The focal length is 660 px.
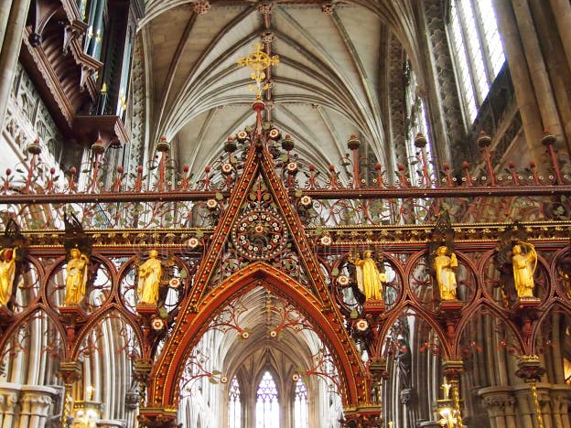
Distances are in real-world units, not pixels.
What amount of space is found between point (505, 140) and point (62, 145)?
28.2 ft

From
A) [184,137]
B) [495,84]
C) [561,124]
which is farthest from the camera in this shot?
[184,137]

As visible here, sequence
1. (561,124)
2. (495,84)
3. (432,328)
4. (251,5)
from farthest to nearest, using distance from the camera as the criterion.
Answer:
(251,5) > (495,84) > (561,124) > (432,328)

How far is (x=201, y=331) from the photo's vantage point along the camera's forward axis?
7130 millimetres

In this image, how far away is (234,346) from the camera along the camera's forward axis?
4149cm

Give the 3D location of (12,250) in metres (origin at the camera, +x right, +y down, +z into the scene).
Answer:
(-2.99, 0.40, 7.13)

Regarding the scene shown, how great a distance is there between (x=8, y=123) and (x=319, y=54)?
15.5m

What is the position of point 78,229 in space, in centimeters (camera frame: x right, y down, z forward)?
(-227, 17, 716)

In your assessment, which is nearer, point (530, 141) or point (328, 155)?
point (530, 141)

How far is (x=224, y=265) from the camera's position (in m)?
7.34

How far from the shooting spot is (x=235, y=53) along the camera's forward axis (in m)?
24.5

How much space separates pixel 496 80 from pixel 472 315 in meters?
6.52

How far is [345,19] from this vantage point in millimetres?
22914

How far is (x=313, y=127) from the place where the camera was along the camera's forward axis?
92.3 feet

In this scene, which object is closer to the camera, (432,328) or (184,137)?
(432,328)

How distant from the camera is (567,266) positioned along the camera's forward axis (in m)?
7.43

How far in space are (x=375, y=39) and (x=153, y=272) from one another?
58.9ft

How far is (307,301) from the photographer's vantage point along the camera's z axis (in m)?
7.15

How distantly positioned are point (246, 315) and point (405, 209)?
1102 inches

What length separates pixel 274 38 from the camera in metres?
24.3

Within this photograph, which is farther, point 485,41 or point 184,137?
point 184,137

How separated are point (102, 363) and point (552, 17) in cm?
1114

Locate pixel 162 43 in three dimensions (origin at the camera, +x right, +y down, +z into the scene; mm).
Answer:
(-4320, -5981, 23188)
